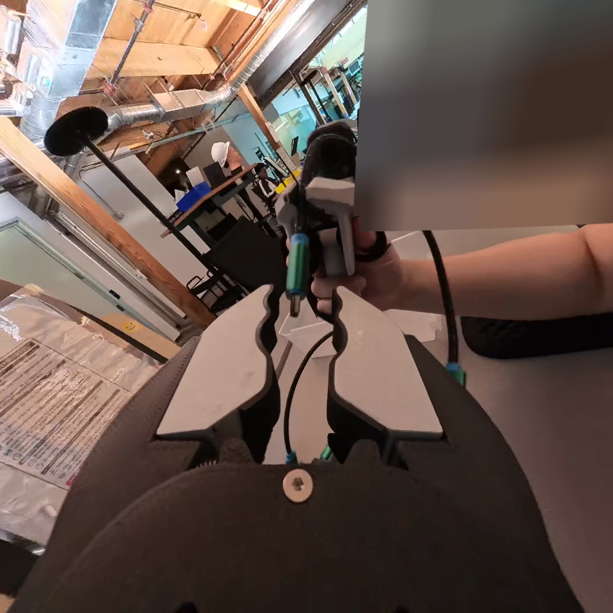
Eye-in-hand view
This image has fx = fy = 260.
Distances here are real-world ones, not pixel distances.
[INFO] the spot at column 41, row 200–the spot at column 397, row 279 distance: 4.7 meters.
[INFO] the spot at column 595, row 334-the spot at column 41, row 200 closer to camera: The spot at column 595, row 334.
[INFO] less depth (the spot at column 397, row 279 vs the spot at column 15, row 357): The spot at column 397, row 279.
